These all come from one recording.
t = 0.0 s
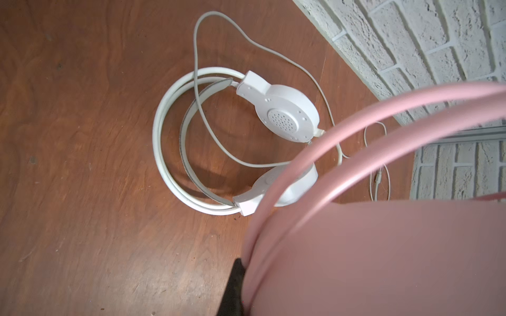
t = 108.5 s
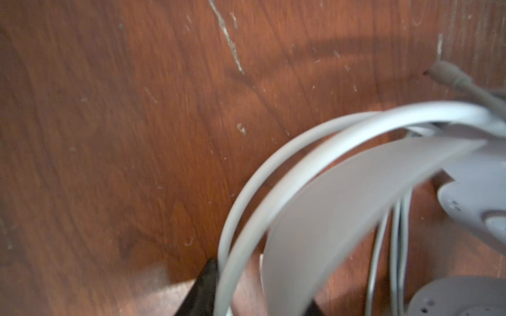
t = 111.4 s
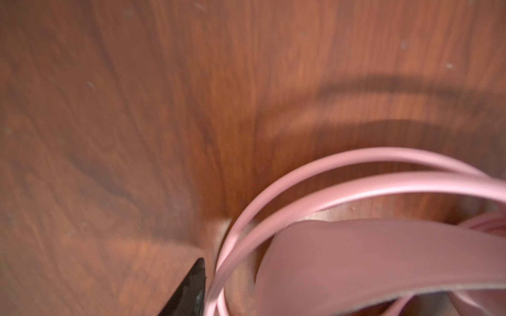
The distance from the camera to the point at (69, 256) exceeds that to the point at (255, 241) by 1 inch.
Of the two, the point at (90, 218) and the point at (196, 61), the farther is the point at (90, 218).
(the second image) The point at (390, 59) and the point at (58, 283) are 8 inches apart.
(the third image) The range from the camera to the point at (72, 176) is 3 inches.
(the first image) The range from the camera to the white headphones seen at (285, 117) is 10 inches.
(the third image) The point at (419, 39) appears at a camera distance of 3 inches.
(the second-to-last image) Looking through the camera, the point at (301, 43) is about 4 inches away.
